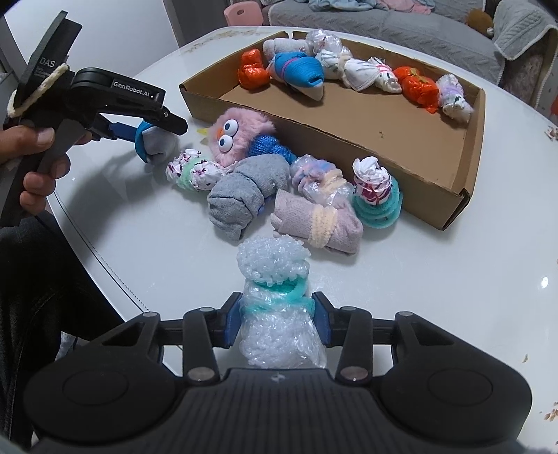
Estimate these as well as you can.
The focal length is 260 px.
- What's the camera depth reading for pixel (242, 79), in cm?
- around 28.3 centimeters
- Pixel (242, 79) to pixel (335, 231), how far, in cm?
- around 24.8 centimeters
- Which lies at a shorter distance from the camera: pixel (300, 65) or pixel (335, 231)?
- pixel (335, 231)
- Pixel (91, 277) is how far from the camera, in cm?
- around 19.7 centimeters
